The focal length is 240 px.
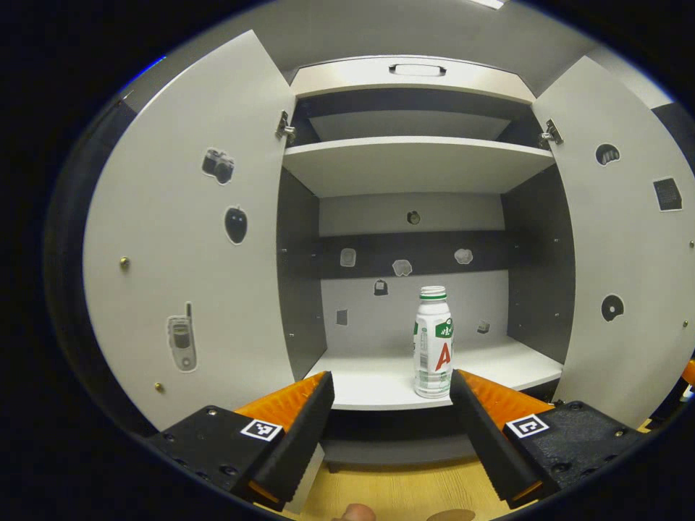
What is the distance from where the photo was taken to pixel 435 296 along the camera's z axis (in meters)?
0.296

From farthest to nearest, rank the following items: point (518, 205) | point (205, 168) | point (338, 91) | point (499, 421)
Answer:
point (518, 205)
point (338, 91)
point (205, 168)
point (499, 421)

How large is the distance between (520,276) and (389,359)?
15.16 inches

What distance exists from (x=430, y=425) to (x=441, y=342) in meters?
0.322

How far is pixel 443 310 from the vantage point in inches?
11.51

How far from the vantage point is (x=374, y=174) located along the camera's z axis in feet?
1.453

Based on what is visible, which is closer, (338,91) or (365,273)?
(338,91)

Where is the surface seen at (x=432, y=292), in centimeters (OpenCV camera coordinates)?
(11.5, 5.1, 29.8)

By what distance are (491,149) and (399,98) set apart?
0.218 metres

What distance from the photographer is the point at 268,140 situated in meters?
0.277

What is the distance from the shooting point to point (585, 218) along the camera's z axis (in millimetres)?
197

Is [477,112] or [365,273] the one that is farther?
[365,273]

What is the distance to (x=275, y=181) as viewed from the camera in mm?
317

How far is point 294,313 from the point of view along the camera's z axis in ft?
1.293

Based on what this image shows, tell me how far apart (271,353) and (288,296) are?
12.3 cm

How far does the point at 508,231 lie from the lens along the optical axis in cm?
48.6

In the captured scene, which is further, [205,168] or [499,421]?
[205,168]

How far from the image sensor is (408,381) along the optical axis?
0.354 meters

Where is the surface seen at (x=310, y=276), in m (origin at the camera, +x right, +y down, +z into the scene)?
(-0.083, 0.040, 0.505)

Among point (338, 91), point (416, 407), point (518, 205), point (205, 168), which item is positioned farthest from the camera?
point (518, 205)

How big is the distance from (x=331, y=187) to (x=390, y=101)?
10.20 inches

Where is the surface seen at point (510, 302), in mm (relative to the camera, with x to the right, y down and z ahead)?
(419, 126, 487)

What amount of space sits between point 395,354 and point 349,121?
0.636 m
